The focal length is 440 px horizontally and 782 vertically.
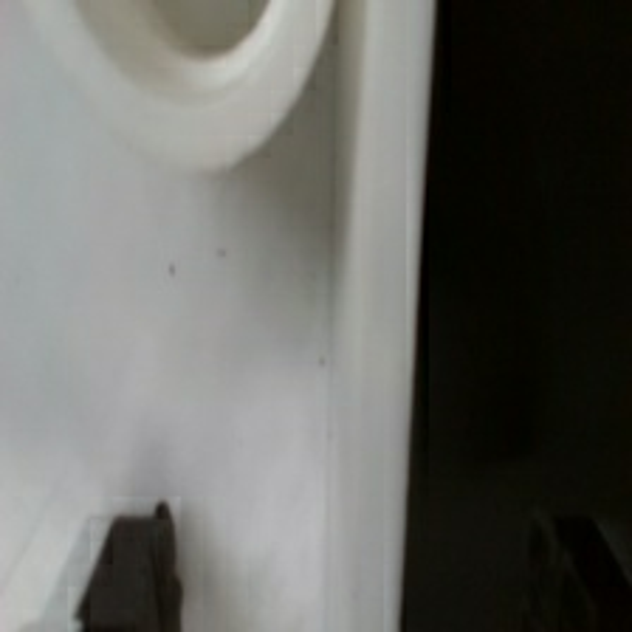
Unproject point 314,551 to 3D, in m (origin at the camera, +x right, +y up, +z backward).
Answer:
(-0.001, -0.027, -0.088)

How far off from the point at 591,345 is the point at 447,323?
3.0 cm

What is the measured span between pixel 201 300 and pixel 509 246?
57 millimetres

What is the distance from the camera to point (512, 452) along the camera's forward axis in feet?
0.304

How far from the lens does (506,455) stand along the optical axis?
0.093 metres

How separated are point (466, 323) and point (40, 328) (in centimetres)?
7.6

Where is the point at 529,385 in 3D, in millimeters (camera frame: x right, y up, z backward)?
(42, -8, -90)

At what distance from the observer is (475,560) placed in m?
0.097

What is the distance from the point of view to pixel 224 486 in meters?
0.083

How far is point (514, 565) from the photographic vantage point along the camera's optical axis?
0.098 meters

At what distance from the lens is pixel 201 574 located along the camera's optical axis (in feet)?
0.283

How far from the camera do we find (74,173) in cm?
7.1

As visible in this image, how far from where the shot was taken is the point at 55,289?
0.074 metres

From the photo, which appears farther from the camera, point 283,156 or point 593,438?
point 593,438

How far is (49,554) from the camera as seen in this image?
82 millimetres

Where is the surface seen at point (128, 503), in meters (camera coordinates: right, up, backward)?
(-0.035, -0.020, -0.082)

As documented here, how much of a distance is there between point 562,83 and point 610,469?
49 millimetres

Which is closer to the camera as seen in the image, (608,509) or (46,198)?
(46,198)
